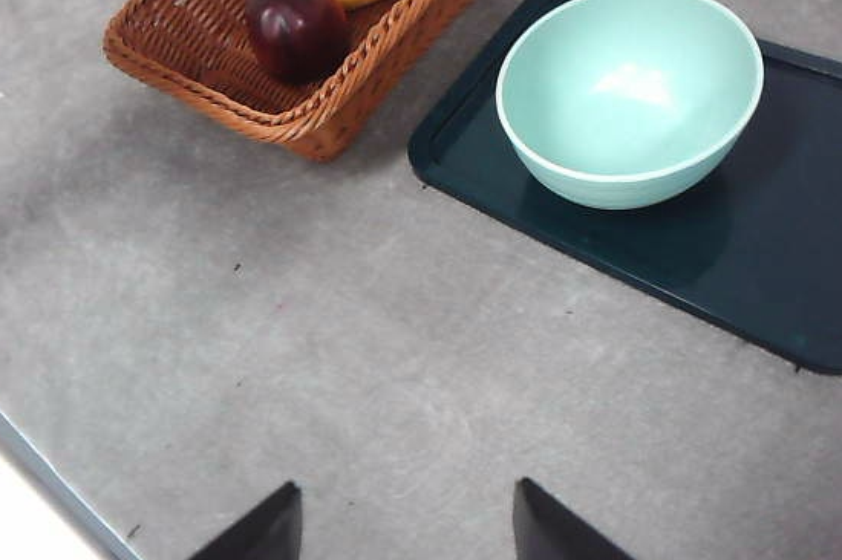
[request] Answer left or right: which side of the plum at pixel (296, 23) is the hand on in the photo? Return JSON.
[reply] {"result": "right"}
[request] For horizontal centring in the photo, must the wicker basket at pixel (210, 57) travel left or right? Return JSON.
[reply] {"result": "right"}
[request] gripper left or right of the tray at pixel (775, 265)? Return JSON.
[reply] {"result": "left"}
